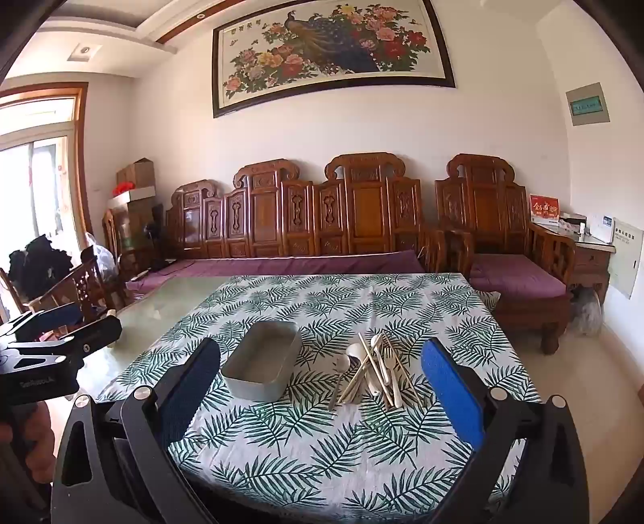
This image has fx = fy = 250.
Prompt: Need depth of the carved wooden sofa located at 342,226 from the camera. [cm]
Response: 157.3 centimeters.

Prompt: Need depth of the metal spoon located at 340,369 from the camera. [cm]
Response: 48.3 centimeters.

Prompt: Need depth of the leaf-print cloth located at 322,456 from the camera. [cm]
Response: 30.1 centimeters.

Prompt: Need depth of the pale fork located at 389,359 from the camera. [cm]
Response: 48.8 centimeters.

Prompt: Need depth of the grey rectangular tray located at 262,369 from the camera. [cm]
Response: 50.7 centimeters.

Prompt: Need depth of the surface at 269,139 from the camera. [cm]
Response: 158.3 centimeters.

